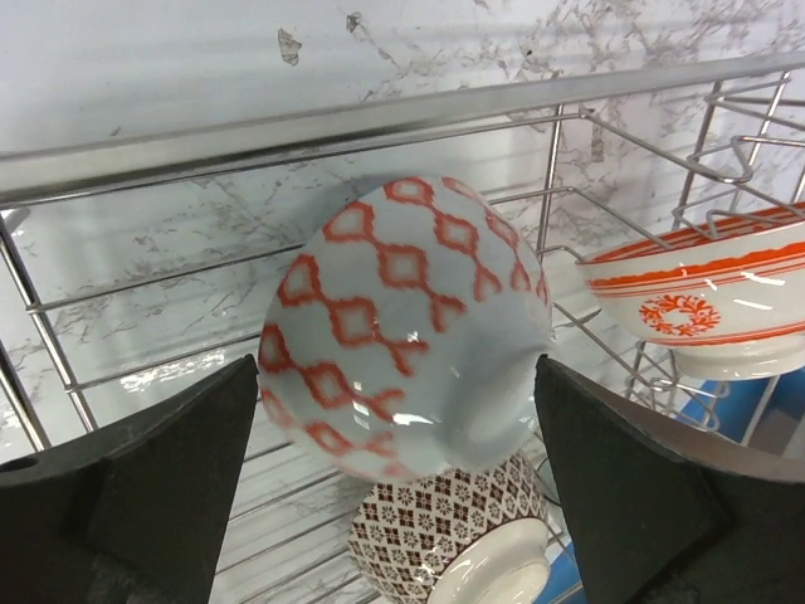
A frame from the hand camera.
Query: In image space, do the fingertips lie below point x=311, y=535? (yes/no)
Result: No.
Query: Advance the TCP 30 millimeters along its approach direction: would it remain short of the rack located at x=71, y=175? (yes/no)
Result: yes
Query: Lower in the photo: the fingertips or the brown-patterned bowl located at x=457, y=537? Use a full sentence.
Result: In the photo, the brown-patterned bowl located at x=457, y=537 appears lower than the fingertips.
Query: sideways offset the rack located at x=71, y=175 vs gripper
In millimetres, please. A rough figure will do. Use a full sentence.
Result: Laterally, the rack located at x=71, y=175 lies away from the gripper tips by 99 millimeters left.
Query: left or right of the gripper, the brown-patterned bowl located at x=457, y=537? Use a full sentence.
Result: To line up with the brown-patterned bowl located at x=457, y=537, the gripper must shift right.
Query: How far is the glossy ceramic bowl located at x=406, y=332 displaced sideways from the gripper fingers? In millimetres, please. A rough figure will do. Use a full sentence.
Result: Taken left-right from the claw, the glossy ceramic bowl located at x=406, y=332 is located 4 millimeters right.
